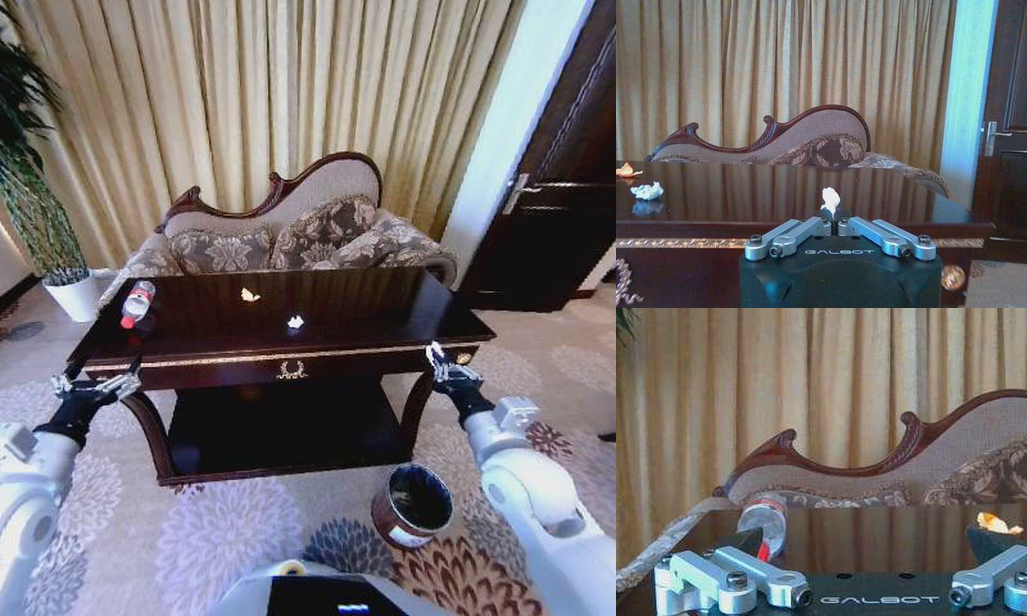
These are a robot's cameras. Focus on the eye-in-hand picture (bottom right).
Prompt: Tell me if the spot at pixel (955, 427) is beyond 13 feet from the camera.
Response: No.

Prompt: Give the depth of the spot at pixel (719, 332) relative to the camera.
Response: 7.9 feet.

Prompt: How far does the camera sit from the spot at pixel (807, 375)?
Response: 8.0 feet.

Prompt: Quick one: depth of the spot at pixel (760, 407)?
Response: 8.2 feet.

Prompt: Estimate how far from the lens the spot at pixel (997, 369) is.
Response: 8.3 feet.

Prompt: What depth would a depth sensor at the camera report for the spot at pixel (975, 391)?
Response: 8.2 feet.

